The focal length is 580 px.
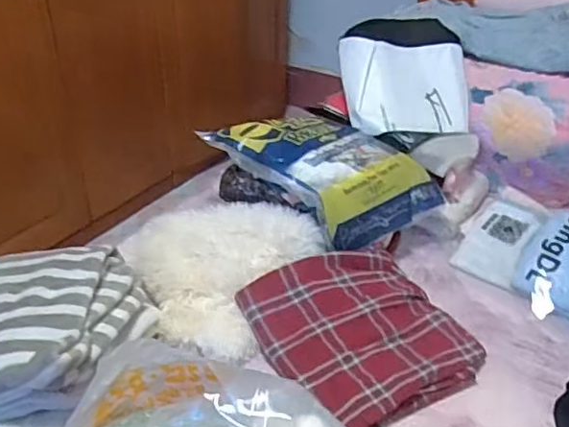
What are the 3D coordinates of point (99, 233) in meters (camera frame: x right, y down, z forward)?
(-0.568, 0.062, 1.767)

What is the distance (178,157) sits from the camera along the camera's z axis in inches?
75.31

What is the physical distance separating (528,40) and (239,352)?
891 mm

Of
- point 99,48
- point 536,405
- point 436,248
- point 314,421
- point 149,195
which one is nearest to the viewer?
point 314,421

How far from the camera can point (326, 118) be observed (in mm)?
1106

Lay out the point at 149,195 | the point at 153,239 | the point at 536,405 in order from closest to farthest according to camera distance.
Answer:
the point at 536,405 < the point at 153,239 < the point at 149,195

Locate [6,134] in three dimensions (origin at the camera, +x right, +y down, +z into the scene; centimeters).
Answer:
(-66.5, -18.8, 137.6)

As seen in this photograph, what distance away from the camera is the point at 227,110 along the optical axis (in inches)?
81.13

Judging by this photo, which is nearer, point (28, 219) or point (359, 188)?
point (359, 188)

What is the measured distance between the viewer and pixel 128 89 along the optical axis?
1.670m

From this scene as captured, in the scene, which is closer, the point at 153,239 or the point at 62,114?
the point at 153,239

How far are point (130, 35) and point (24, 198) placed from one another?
544 mm

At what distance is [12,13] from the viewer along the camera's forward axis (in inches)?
53.11

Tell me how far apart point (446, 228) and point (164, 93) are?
105.5cm

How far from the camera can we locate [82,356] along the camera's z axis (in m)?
0.640

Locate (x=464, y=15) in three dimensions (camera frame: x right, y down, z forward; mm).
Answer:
(405, -443, 1291)

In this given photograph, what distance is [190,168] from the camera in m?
1.983

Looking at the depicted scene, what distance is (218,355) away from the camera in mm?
794

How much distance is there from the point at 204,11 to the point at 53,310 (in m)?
1.403

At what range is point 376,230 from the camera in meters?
0.953

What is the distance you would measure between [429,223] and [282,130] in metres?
0.326

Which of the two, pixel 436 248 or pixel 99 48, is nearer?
pixel 436 248

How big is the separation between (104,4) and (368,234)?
1.054 meters
